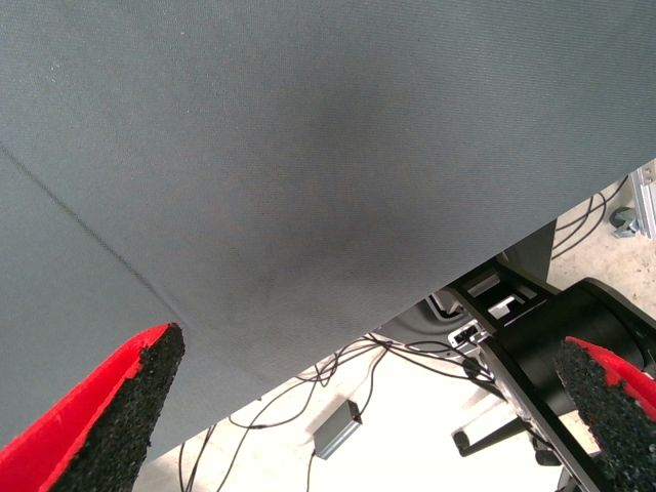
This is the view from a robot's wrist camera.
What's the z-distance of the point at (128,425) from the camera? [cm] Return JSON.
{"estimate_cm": 7.3}
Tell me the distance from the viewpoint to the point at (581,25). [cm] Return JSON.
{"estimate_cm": 19.1}
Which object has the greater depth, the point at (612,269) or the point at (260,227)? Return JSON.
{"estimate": "point at (612,269)"}
